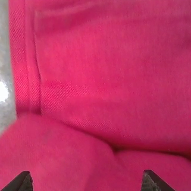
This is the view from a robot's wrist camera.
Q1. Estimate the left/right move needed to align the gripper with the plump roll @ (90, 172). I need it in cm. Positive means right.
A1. +0.3

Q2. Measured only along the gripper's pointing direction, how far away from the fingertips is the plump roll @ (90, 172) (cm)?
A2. 5.8

